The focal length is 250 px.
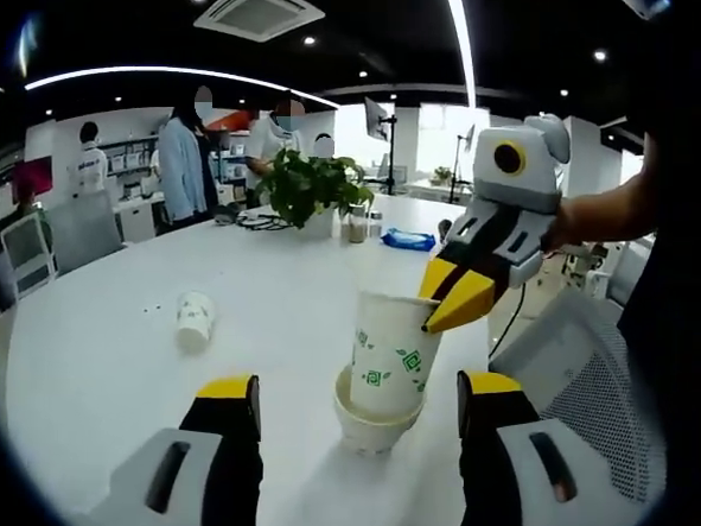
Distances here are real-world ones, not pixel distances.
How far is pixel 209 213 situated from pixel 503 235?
1577 mm

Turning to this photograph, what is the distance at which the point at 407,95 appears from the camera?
4.815 m

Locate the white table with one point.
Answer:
[113, 366]

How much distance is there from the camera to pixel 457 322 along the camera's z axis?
0.143 m

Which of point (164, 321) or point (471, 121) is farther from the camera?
point (471, 121)

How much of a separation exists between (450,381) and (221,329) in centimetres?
37.6

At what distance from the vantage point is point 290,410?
0.258 meters

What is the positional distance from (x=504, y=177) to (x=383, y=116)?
234.0 cm

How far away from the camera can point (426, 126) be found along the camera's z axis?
197.55 inches

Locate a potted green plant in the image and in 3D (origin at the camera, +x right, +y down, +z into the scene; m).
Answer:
[308, 188], at (-0.124, -0.222, 0.717)

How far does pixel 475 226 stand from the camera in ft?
0.603

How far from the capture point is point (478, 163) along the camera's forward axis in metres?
0.179

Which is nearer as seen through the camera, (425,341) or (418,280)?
(425,341)

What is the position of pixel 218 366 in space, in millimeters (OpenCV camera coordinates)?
(-192, 150, 307)

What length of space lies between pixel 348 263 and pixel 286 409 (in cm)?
46.1

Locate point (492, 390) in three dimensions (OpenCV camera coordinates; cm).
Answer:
(5.7, 5.2, 8.0)

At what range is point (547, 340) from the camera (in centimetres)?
24.8

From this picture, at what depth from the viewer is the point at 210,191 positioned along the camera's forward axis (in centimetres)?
136.1

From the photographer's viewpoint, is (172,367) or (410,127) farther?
(410,127)
